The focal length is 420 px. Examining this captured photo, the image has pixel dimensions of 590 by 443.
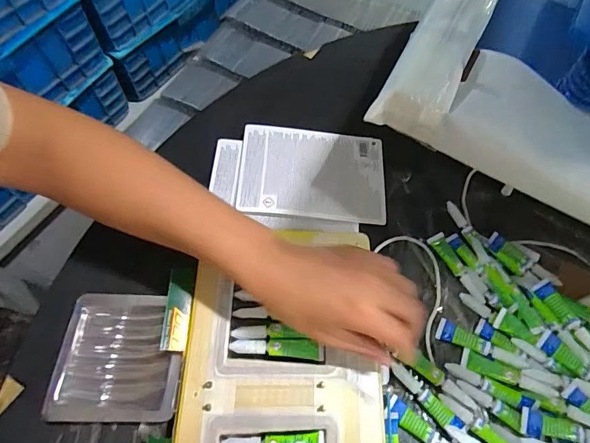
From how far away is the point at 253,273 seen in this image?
1.055ft

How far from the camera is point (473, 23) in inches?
14.13

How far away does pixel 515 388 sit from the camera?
0.388m

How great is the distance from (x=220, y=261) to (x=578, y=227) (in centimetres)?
40.8

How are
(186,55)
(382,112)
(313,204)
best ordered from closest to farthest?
(382,112)
(313,204)
(186,55)

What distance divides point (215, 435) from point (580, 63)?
42.4 cm

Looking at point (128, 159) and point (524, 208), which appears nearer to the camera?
point (128, 159)

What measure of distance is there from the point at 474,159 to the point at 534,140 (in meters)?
0.048

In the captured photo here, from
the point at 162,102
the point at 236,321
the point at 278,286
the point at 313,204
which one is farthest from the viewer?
the point at 162,102

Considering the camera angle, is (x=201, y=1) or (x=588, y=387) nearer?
(x=588, y=387)

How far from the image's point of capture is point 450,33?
36.6cm

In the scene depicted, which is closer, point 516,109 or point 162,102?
point 516,109

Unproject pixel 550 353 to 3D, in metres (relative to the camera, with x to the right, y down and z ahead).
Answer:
(0.240, 0.121, 0.393)

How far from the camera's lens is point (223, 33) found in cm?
77.0

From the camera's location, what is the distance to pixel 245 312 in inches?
15.73

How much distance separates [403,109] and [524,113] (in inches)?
3.86

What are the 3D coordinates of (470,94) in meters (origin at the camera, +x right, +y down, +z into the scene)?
(0.149, -0.108, 0.334)

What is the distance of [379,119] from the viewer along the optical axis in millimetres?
368

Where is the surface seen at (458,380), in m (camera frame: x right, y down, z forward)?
(0.154, 0.145, 0.399)

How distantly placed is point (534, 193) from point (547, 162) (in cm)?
3.4

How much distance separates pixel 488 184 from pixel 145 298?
1.308 feet

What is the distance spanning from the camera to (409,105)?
343 mm

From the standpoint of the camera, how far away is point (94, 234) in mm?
453
